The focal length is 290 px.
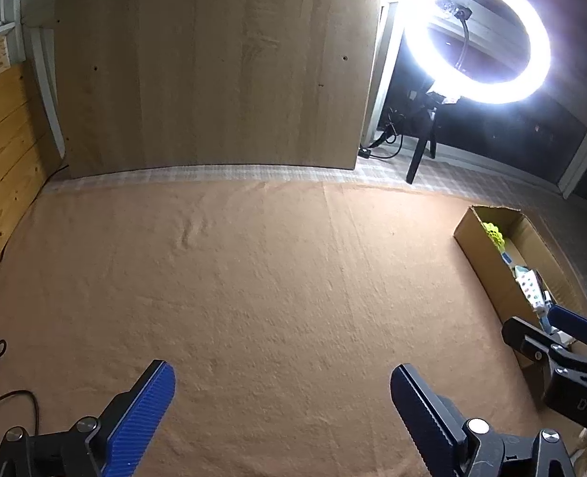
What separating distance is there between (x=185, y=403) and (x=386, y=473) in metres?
0.203

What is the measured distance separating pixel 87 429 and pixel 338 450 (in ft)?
0.762

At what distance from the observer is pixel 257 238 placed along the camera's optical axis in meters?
0.384

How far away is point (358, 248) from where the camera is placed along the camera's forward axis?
39.2cm

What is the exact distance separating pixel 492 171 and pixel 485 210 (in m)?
0.413

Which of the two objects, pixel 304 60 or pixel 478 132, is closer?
pixel 304 60

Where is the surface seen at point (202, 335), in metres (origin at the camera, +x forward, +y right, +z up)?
(0.281, -0.094, -0.098)

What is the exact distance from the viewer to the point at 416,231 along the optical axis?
435 millimetres

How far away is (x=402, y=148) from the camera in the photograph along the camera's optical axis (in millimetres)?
655

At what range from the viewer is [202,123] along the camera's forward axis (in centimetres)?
47.3

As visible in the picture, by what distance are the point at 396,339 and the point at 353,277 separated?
94mm

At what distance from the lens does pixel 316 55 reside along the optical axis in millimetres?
421

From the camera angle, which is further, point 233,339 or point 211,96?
point 211,96

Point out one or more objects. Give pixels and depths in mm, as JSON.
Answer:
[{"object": "brown blanket", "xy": [263, 290], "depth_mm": 329}]

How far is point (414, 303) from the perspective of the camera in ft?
1.110

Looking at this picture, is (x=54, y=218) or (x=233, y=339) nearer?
(x=233, y=339)

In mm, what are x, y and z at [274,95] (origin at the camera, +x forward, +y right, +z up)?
(458, -29, 244)

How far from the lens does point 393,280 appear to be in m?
0.359
